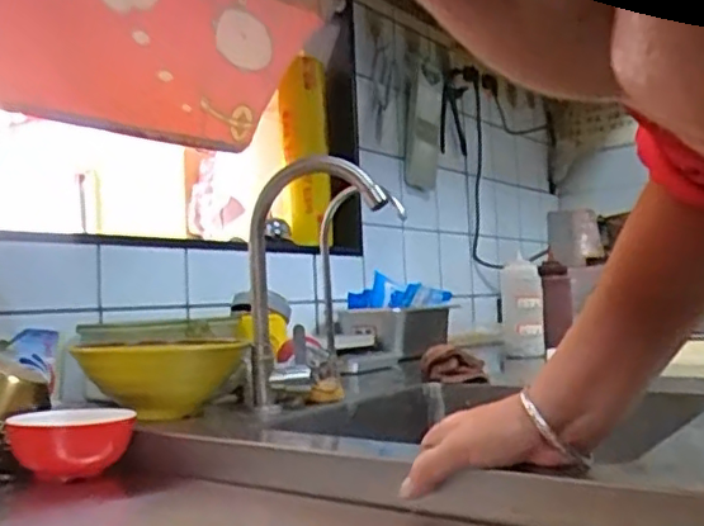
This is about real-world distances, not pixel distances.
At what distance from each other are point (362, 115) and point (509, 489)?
109.4cm

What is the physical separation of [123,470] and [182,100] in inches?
26.76

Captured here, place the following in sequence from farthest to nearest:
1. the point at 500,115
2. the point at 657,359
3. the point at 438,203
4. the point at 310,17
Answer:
the point at 500,115, the point at 438,203, the point at 310,17, the point at 657,359

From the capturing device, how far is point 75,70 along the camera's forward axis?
3.415ft

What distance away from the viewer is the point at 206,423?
81.2 cm

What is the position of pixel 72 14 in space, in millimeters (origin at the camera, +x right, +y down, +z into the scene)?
(-390, -347, 1054)

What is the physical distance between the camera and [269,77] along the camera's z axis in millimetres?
1347

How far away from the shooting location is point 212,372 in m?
0.803

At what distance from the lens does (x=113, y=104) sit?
108.6 centimetres

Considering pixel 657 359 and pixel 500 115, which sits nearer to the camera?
pixel 657 359

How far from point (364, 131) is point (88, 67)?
22.84 inches

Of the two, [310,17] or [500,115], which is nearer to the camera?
[310,17]

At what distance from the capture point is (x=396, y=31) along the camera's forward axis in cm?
161.9

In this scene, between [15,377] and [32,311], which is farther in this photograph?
[32,311]

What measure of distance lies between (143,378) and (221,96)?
62.1 centimetres

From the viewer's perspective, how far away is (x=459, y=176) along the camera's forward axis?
178.6 centimetres

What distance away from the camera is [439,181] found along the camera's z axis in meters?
1.705

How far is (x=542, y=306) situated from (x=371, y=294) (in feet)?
0.964

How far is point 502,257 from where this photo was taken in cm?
195.8

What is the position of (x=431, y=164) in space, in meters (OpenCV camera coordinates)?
(0.176, -0.218, 1.663)

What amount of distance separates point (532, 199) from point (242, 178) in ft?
3.189

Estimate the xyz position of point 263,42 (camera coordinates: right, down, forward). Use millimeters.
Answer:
(-156, -389, 1328)

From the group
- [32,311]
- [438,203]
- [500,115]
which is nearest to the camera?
[32,311]
